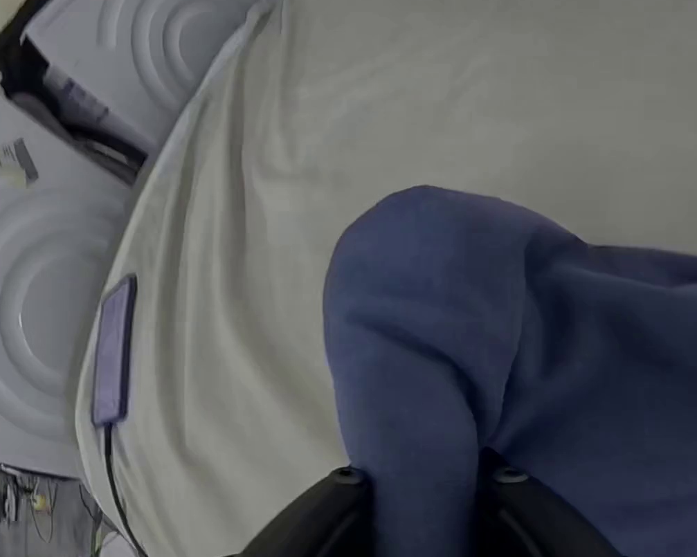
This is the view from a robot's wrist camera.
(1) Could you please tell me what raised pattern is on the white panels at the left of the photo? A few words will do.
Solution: Concentric curved rings
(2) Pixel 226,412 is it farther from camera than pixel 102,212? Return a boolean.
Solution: False
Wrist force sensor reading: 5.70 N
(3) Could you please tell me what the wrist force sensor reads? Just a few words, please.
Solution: 5.70 N
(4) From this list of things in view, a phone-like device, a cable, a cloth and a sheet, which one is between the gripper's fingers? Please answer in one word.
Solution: Cloth
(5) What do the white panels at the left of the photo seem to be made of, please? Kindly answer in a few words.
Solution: Molded plastic
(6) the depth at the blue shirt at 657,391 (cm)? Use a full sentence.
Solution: In camera coordinates, the blue shirt at 657,391 has a depth of 11 cm.
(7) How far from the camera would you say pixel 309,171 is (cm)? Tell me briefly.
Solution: In camera coordinates, pixel 309,171 has a depth of 30 cm.
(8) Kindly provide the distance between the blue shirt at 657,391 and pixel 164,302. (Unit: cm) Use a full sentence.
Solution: The estimated distance from pixel 164,302 to the blue shirt at 657,391 is 38 cm.
